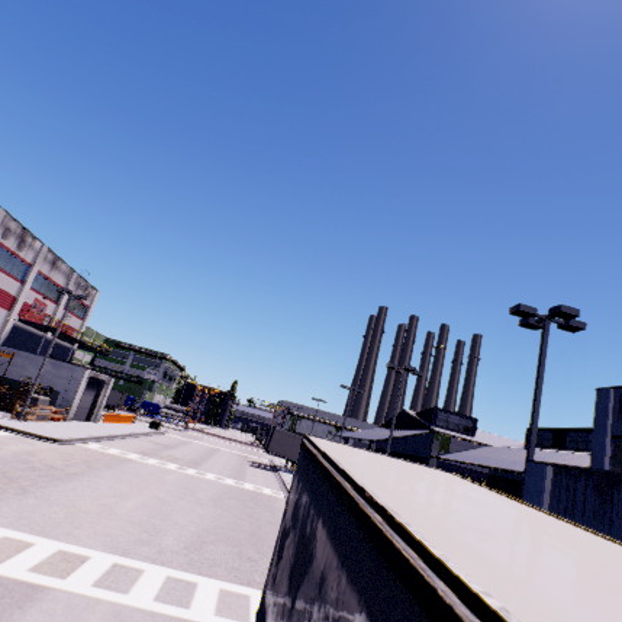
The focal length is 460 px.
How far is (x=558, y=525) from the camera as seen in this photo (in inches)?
177

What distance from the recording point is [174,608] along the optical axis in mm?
10384

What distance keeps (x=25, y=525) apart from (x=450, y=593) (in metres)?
15.0

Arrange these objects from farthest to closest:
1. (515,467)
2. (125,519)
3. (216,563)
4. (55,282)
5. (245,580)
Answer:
(55,282) > (515,467) > (125,519) > (216,563) > (245,580)

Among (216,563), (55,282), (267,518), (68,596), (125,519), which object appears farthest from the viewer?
(55,282)

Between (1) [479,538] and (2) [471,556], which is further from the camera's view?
(1) [479,538]

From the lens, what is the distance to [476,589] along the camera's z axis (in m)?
1.58

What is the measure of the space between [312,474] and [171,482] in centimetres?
2364

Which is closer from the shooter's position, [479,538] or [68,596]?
[479,538]

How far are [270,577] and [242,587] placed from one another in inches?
273

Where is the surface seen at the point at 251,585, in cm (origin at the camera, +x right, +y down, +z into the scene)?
(-165, 771, 1316)

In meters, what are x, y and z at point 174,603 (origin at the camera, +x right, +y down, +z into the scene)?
(-3.06, 6.62, 10.60)

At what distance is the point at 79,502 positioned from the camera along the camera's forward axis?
56.1 ft

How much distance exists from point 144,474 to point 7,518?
13735 mm

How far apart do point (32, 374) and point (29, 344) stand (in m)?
7.31

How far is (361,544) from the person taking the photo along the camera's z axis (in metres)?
2.99

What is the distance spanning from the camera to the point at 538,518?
4659mm

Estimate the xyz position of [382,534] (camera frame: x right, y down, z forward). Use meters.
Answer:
(0.41, 1.26, 2.63)

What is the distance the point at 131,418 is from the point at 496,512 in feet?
215

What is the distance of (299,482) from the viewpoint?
6788mm

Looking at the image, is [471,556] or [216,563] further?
[216,563]

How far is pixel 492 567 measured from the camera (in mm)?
2057

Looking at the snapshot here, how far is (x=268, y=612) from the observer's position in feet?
20.1
